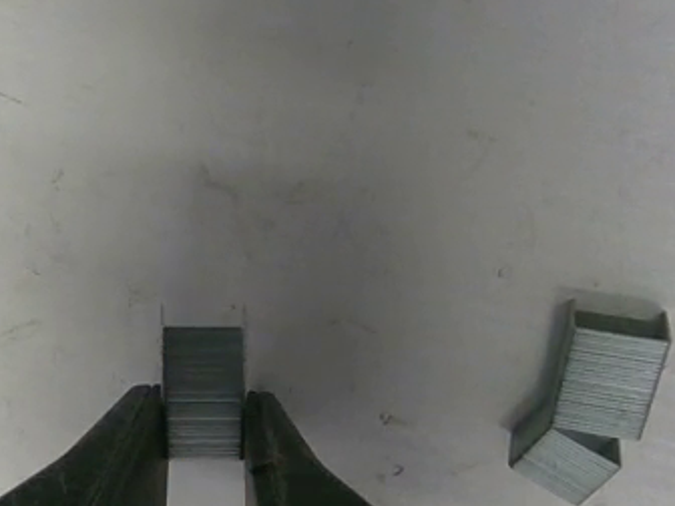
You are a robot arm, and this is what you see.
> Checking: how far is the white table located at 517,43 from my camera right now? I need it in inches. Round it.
About 4 inches.
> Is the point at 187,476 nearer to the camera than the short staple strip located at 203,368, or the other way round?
The short staple strip located at 203,368.
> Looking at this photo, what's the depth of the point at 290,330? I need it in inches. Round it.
About 6 inches.
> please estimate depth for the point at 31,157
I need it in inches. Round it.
About 5 inches.
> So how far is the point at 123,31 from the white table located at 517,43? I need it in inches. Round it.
About 2 inches.
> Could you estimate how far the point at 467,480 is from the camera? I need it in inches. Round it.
About 6 inches.
